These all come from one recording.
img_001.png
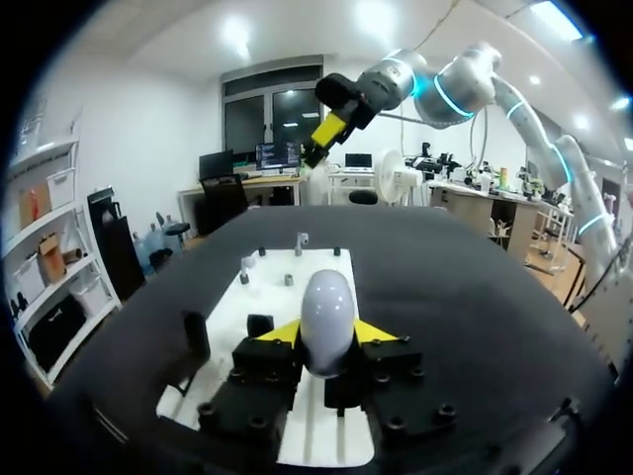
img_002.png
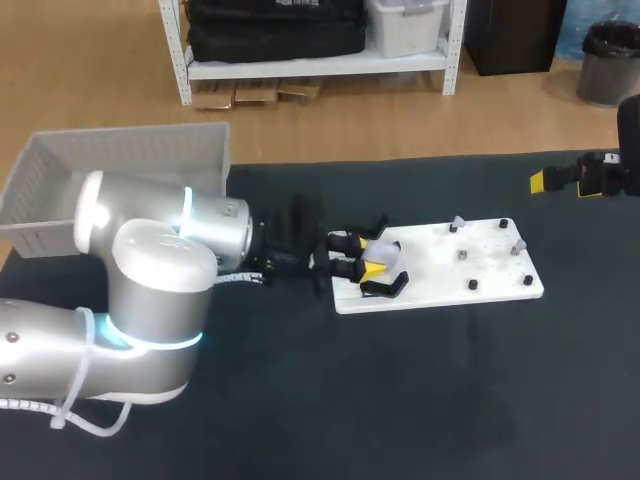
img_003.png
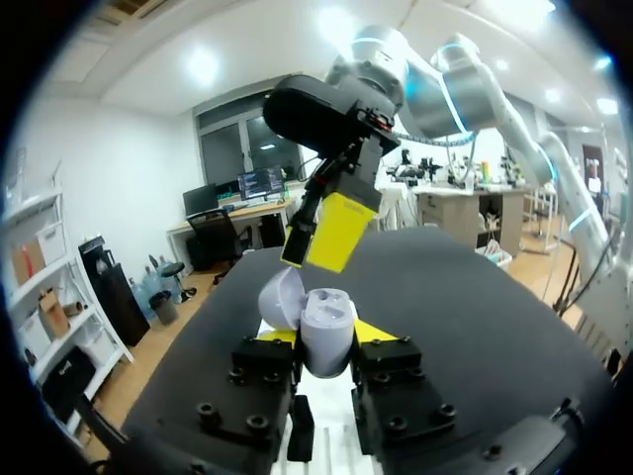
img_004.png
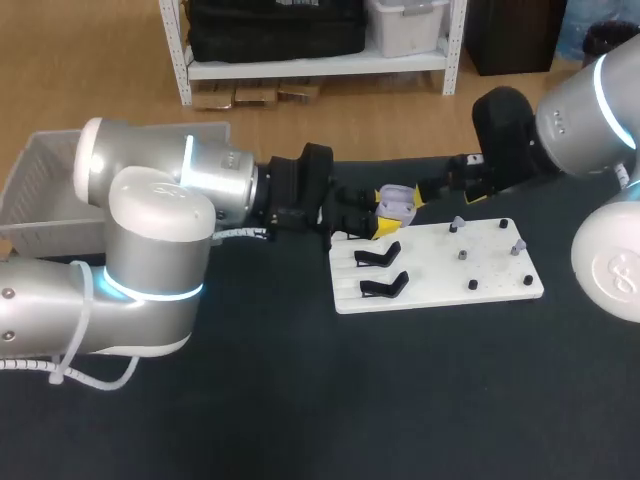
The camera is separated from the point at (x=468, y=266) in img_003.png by 0.4m.
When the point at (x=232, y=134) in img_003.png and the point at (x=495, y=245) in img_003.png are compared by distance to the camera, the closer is the point at (x=495, y=245) in img_003.png.
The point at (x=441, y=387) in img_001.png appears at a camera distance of 0.1m.
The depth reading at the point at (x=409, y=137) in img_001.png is 2.3m.
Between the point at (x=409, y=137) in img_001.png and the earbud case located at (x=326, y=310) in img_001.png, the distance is 2.8m.
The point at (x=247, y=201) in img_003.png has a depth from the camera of 2.5m.
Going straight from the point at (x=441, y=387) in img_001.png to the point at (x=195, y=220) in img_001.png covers 3.2m.
